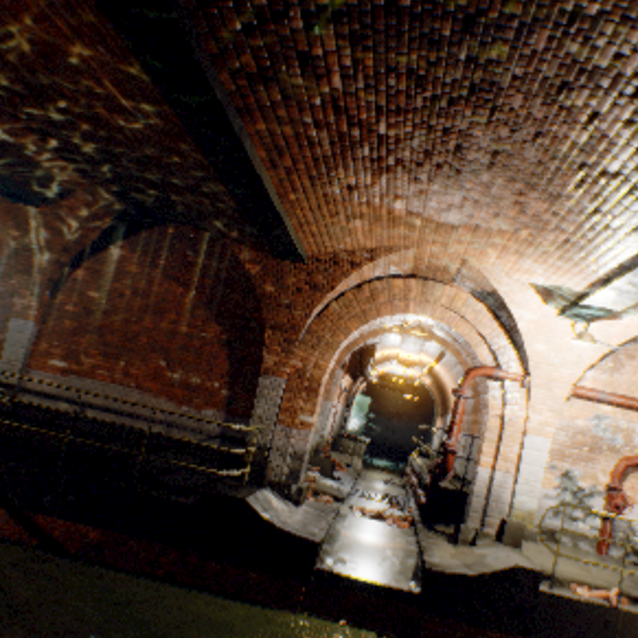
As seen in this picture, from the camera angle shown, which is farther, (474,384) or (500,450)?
(474,384)

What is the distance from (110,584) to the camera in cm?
1091

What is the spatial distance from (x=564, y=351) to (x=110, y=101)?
8495 millimetres

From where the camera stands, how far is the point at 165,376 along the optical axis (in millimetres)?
13603

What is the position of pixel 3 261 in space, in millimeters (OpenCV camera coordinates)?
(-6233, -1117, 14274)

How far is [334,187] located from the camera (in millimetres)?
8797

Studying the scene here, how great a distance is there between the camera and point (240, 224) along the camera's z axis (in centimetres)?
1187

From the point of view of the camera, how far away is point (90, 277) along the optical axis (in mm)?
14044

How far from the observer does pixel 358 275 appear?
1272 cm

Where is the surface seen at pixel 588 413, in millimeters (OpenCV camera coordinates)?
(5005, 1748, 12699)

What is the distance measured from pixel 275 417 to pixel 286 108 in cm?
756

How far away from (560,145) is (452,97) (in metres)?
1.15

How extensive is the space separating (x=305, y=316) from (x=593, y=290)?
5.26 metres

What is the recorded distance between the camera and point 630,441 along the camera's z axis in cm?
1255

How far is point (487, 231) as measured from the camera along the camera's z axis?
377 inches

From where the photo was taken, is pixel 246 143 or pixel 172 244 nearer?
pixel 246 143

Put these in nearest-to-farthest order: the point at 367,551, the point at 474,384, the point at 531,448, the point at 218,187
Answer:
the point at 218,187
the point at 367,551
the point at 531,448
the point at 474,384

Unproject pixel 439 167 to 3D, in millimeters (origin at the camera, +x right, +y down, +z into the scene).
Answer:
(1353, -1666, 7754)

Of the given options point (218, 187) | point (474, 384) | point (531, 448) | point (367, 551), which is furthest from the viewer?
point (474, 384)

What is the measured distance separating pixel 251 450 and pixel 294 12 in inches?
366

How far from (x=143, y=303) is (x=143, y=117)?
20.7ft

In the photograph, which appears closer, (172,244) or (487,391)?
(487,391)

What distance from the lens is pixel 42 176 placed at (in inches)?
467
